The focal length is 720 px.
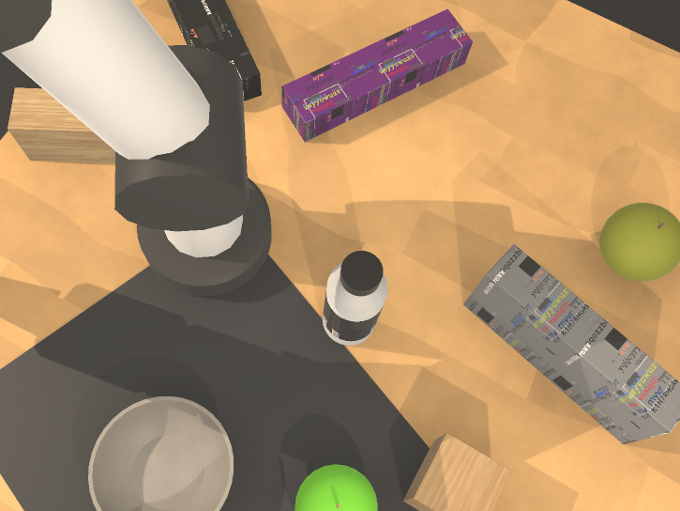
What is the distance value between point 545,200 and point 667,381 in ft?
0.684

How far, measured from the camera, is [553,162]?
696 millimetres

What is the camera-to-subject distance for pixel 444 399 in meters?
0.608

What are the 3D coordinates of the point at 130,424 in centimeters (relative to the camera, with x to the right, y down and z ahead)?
(-16.4, 13.2, 56.5)

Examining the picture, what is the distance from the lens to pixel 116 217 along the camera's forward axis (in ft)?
2.128

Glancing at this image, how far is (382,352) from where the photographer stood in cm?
61.9

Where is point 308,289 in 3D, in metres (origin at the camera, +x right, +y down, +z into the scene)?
(-0.028, 0.030, 0.635)

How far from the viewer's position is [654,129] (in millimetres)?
716

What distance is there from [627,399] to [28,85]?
1380 millimetres

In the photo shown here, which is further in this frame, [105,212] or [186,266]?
[105,212]

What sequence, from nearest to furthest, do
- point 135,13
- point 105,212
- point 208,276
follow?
point 135,13 → point 208,276 → point 105,212

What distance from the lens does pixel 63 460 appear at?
571 mm

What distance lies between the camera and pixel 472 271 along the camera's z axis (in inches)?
25.63

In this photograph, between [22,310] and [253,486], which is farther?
[22,310]

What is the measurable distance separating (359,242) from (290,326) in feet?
0.328

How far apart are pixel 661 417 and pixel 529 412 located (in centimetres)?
11.0

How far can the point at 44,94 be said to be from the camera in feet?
2.049
